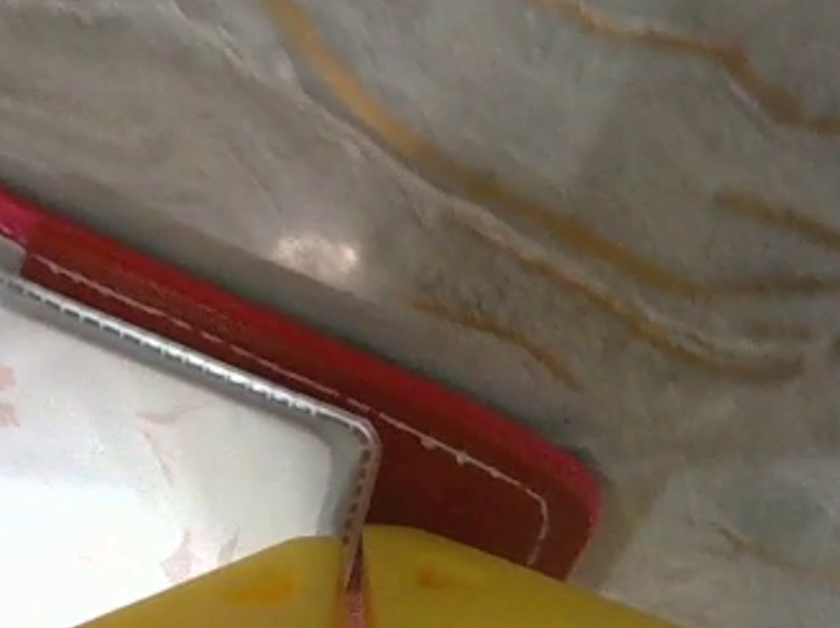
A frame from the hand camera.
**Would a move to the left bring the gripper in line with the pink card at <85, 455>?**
yes

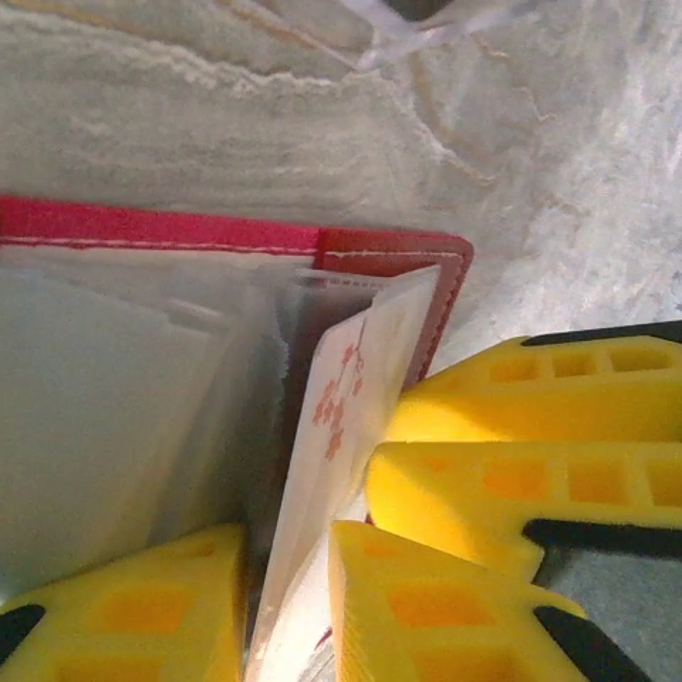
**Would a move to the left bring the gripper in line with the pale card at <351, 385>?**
no

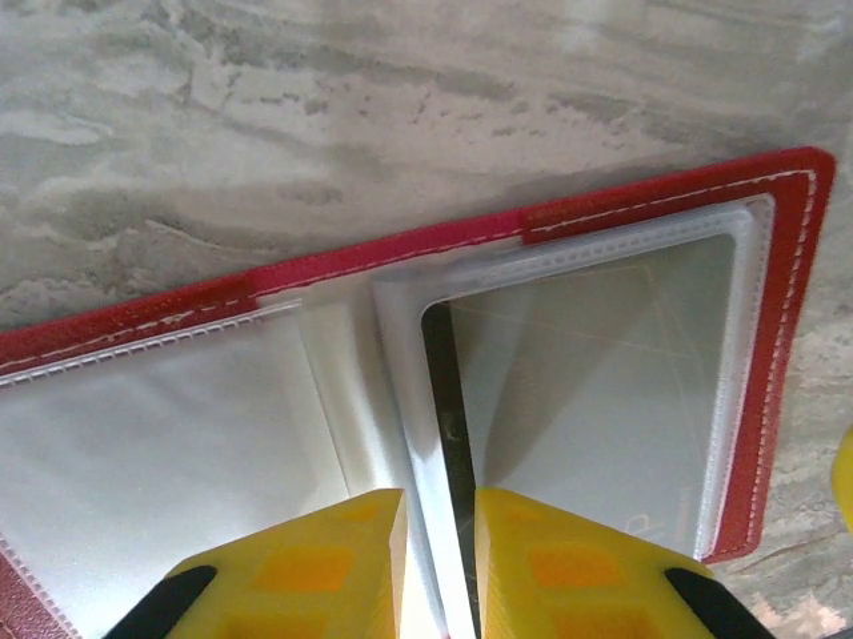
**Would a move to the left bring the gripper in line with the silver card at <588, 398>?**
no

